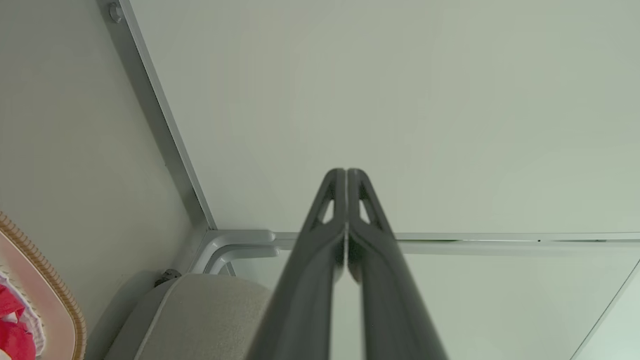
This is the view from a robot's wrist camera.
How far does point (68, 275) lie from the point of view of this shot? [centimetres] 58.2 cm
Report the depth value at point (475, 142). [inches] 26.2 in
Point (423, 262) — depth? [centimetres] 86.7 cm
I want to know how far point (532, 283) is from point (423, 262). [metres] 0.292 m
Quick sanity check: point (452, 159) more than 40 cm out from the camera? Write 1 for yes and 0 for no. 1
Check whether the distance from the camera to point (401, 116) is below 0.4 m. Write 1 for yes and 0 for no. 0
